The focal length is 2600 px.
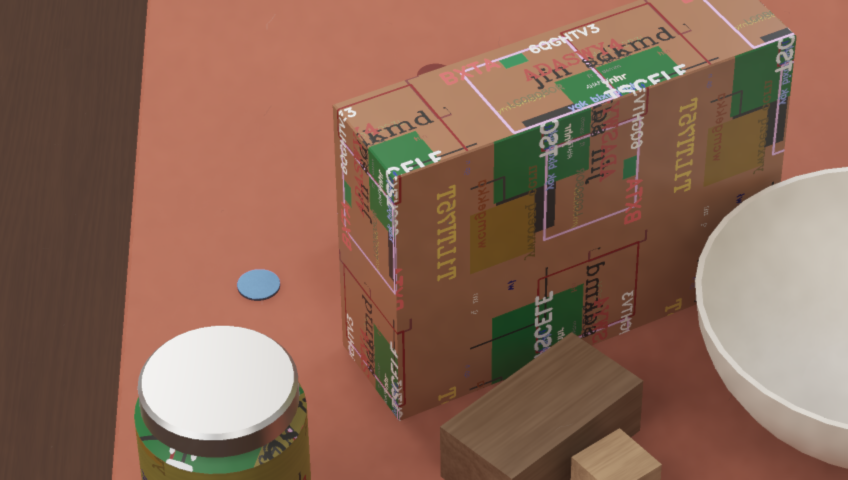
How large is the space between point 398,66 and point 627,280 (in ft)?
0.839

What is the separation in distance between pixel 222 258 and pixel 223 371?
23.9 centimetres

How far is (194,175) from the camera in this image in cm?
143.8

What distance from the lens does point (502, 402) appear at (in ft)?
4.123

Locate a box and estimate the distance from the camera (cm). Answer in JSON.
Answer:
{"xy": [549, 189], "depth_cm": 124.5}

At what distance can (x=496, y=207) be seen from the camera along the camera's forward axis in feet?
4.051

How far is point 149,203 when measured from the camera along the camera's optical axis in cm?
142.1

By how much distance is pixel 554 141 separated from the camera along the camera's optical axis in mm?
1227

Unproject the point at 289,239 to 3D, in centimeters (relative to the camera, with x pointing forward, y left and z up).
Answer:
(139.8, 7.2, 0.0)

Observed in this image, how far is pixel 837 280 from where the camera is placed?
4.406 feet

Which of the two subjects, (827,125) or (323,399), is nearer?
(323,399)

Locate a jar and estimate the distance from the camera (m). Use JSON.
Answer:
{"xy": [221, 409], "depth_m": 1.136}

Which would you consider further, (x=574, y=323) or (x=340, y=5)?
(x=340, y=5)

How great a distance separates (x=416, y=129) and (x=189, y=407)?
0.581 feet

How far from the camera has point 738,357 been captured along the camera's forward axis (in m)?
1.296

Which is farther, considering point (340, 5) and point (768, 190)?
point (340, 5)

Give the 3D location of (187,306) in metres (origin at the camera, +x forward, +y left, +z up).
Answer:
(1.360, 0.124, -0.035)

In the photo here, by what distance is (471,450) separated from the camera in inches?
48.59

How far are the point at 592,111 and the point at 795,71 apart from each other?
12.13 inches
